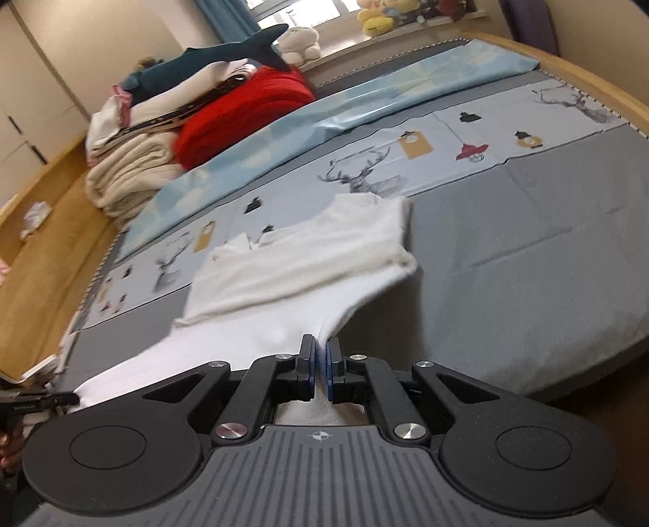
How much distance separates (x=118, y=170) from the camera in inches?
45.16

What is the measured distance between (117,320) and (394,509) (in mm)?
1039

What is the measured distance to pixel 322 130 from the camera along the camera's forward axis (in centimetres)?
84.4

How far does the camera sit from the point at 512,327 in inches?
11.79

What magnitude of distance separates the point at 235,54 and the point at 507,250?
1.206 meters

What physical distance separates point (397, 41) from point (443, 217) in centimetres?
124.9

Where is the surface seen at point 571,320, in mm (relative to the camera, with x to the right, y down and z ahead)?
(292, 57, 261)

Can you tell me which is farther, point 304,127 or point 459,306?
point 304,127

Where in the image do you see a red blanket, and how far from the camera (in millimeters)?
(243, 114), 957 millimeters

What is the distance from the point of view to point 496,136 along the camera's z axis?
0.521 meters

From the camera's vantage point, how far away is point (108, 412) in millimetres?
54

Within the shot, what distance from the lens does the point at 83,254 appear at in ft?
3.928

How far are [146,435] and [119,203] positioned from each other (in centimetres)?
155.4

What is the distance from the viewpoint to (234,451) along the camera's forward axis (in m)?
0.051

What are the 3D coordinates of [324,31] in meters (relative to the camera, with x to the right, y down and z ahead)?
(0.029, -1.708, 1.668)

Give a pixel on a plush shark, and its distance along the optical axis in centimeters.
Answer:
(227, 53), 96.6 centimeters

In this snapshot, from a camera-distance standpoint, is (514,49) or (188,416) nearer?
(188,416)

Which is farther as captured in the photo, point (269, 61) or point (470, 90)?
point (269, 61)

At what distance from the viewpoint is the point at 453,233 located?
1.412ft
